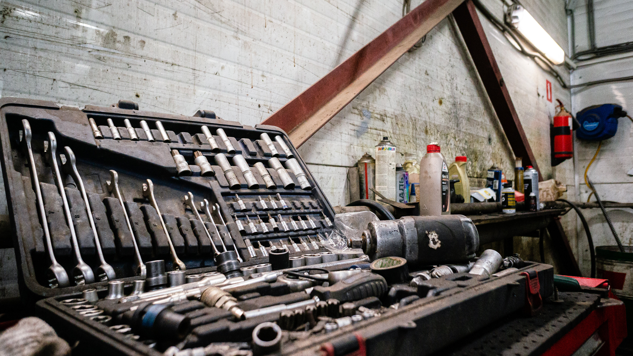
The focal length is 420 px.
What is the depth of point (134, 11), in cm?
136.8
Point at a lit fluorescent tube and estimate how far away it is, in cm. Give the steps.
Pixel: (535, 34)
Edges: (510, 9), (563, 61)
Size in pixels = √((563 - 510)² + (61 - 9)²) = 74 px
Real size ≈ 52.4 cm
Depth = focal length × real size / size in pixels = 420 × 52.4 / 74 = 297.4 cm
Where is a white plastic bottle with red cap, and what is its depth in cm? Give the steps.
Pixel: (433, 183)
Edges: (432, 142), (435, 214)
Size in pixels = √((435 - 432)² + (214 - 142)²) = 72 px
Real size ≈ 27.7 cm
Depth = focal length × real size / size in pixels = 420 × 27.7 / 72 = 161.6 cm
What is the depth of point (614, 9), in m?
3.647
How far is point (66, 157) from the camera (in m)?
1.044
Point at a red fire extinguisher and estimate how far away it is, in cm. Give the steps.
Pixel: (563, 134)
Edges: (559, 100), (563, 158)
Size in pixels = √((563 - 559)² + (158 - 100)²) = 58 px
Real size ≈ 49.2 cm
Depth = focal length × real size / size in pixels = 420 × 49.2 / 58 = 356.3 cm
